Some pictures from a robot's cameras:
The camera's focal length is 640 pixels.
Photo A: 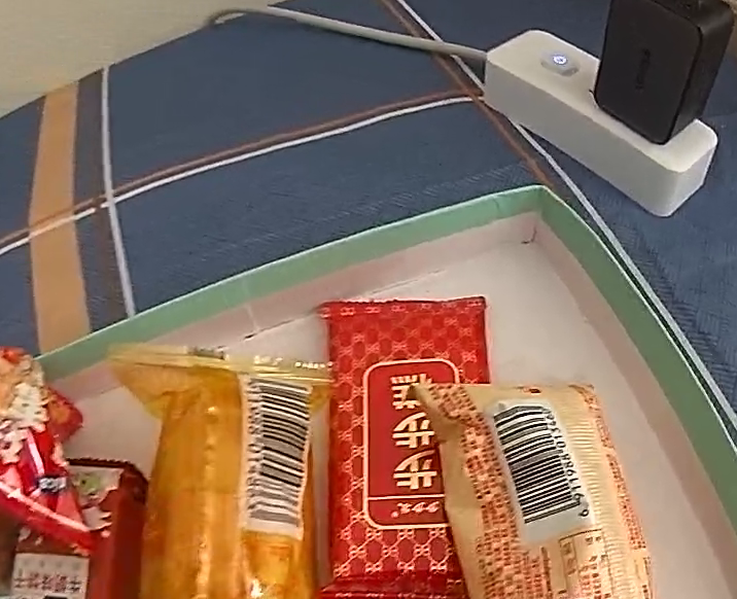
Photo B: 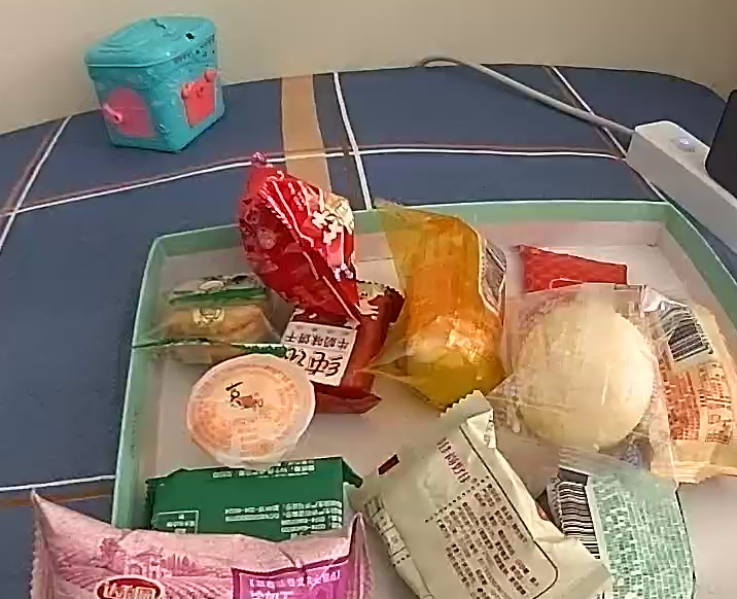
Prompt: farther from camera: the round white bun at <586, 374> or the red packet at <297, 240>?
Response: The red packet sits farther back.

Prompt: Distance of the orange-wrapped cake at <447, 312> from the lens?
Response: The depth is 24.7 cm.

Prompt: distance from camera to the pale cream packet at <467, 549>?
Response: Looks like 19.4 cm.

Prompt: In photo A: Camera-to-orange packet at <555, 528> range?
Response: It's roughly 15.4 cm from the lens.

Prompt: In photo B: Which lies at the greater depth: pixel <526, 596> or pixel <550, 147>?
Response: I think pixel <550, 147>.

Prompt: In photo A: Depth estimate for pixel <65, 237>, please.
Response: I'd say 28.9 cm.

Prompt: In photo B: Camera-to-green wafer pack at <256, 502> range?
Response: Looks like 20.8 cm.

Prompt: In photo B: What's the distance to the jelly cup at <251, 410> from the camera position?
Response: Estimated at 22.5 cm.

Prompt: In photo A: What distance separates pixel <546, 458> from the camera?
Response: I'd say 16.3 cm.

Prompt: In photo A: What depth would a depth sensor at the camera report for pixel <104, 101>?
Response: About 36.8 cm.

